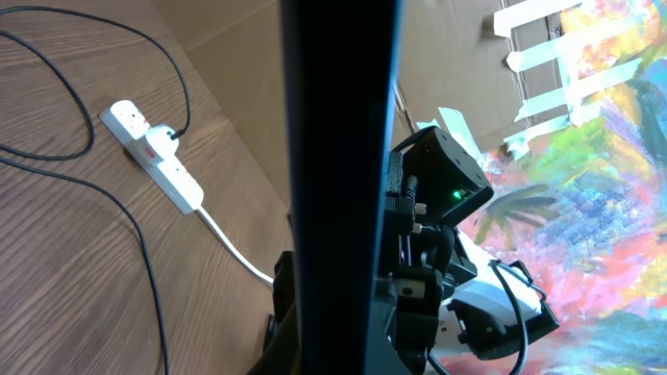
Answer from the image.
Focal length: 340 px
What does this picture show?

It shows a tilted view of a wood-look surface with a white power strip and black cables, beside black equipment with a green light and a colourfully painted sheet taped to brown cardboard.

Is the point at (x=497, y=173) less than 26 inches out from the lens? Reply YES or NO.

NO

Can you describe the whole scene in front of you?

A dark, blurry vertical bar runs down the middle of the view, very close to the camera. To its left, a white power strip with a plug in it and some black cables lie on a brown wood-grain surface. To its right is black equipment with a small green light, in front of brown cardboard and a brightly painted sheet held up with pale tape.

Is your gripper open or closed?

I can't tell, because no pair of gripper fingers can be clearly made out in this view.

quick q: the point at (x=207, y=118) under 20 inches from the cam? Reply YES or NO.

NO

